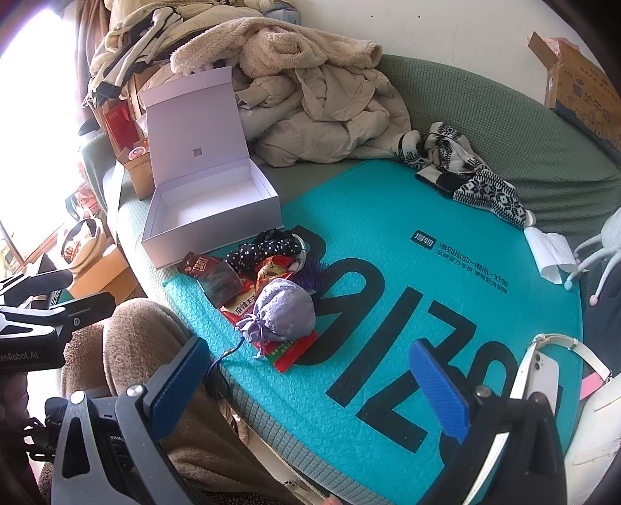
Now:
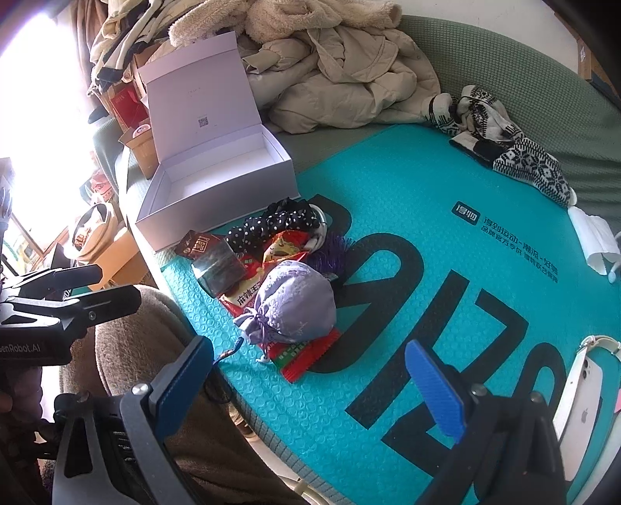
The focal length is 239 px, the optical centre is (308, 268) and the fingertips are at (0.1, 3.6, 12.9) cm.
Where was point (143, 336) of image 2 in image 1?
[152, 340]
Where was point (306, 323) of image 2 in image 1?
[294, 324]
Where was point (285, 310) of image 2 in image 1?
[278, 314]
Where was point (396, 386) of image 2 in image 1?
[365, 375]
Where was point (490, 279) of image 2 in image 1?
[441, 292]
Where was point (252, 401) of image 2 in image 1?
[251, 389]
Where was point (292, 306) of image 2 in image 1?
[283, 311]
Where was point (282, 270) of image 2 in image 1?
[274, 285]
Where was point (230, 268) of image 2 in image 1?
[228, 285]
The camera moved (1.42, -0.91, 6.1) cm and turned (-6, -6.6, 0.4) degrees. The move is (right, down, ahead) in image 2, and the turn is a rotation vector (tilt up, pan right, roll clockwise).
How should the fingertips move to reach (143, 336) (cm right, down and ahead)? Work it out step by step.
Same point in image 1: (152, 340)
Lens distortion: too large to triangulate
Depth by eye ≈ 18.4 cm
Right of the camera ≈ -16.1 cm
Down from the camera ≈ 6.6 cm
Offset = (right, down, depth) - fingertips = (-16.1, 6.6, 18.4) - (0.1, 3.6, 12.9) = (-16.2, 3.0, 5.5) cm
Between the fingers? no
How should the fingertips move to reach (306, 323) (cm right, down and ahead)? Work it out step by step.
Same point in image 1: (294, 324)
Lens distortion: small
Without the rotation = (294, 324) rotated by (6, 6.6, -0.4) degrees = (322, 298)
Parallax in y = 298 - 323 = -25 px
Pixels from centre = 298 - 268 = 30 px
Depth = (focal length × move down - pixels from centre × move ahead) / parallax = (239 × (-0.91) - 30 × 6.1) / (-25) = (-217.49 - 183) / (-25) = -400.49 / (-25) = 16.0 cm
Right of the camera = (x - centre x) × depth / focal length = (306 - 308) × 16.0 / 239 = -0.1 cm
Down from the camera = (y - centre y) × depth / focal length = (323 - 268) × 16.0 / 239 = 3.7 cm
Offset = (right, down, depth) - fingertips = (-0.1, 3.7, 16.0) - (0.1, 3.6, 12.9) = (-0.2, 0.1, 3.1) cm
Between the fingers? no
